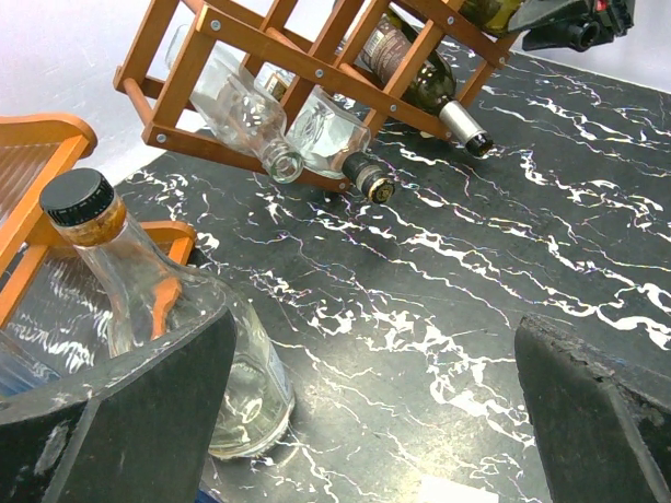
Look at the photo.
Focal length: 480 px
If the right side of the image is trimmed away right up to the gripper, is the black cap near (76, 197) removed?
(1) no
(2) yes
(1) no

Looking through the wrist camera, on which side of the gripper would you find the black cap near (76, 197): right or left?
(1) left
(2) right
(1) left

